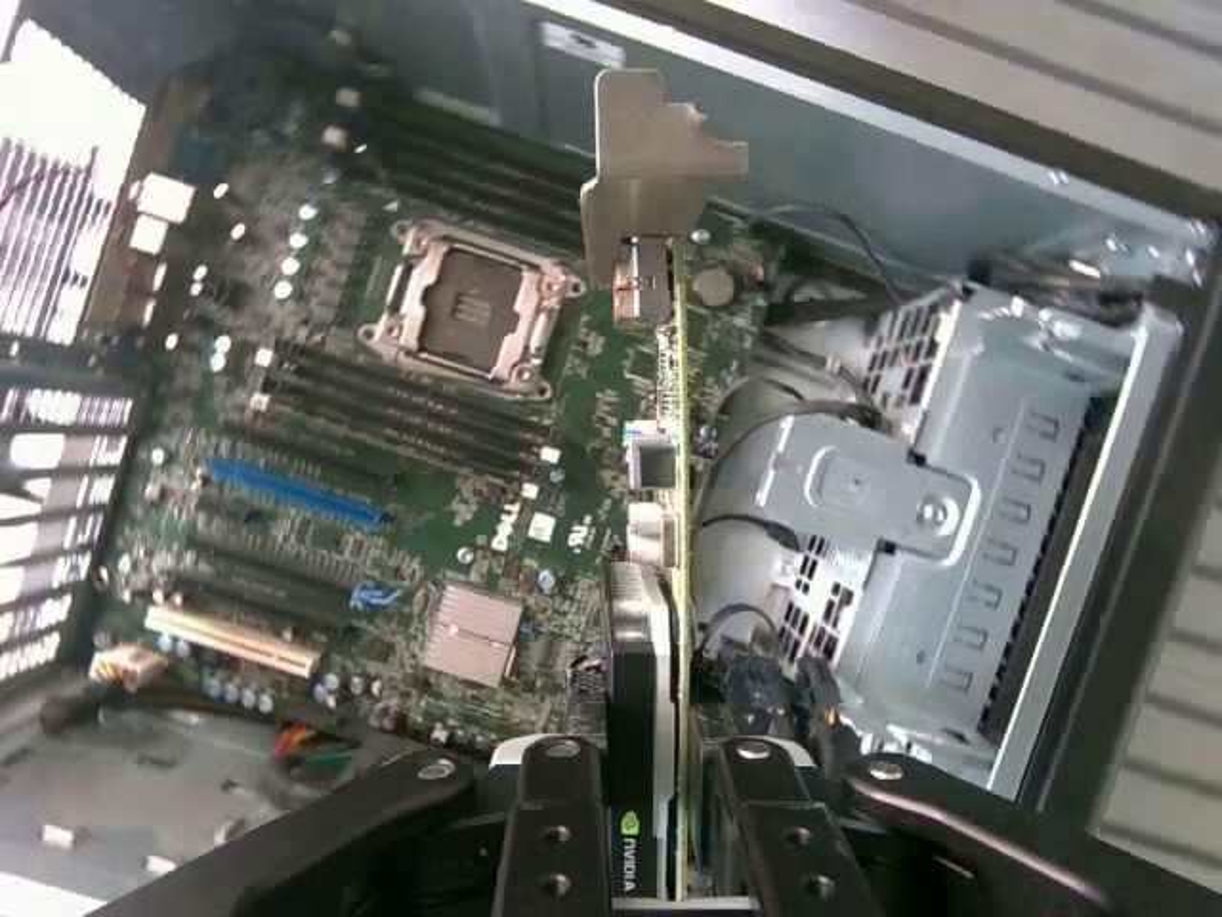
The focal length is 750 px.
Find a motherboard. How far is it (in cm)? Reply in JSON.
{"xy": [371, 520], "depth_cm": 37.8}
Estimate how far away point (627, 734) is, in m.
0.132
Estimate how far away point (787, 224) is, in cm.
37.5
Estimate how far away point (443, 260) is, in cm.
38.1
